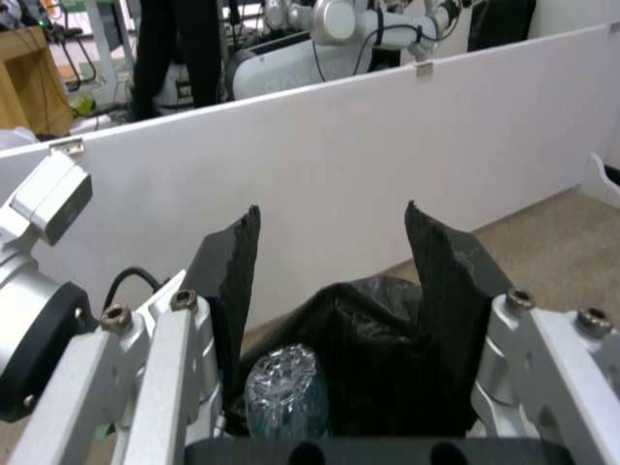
**Can you estimate how far the surface at (466, 35) is from the surface at (42, 287) in cm?**
187

**depth of the surface at (135, 285)
I need it in cm.**
59

**What's the 3D distance the surface at (378, 189) to the surface at (478, 218) in cm?**
40

**Let me know the depth of the surface at (119, 76). I need it in cm.**
284

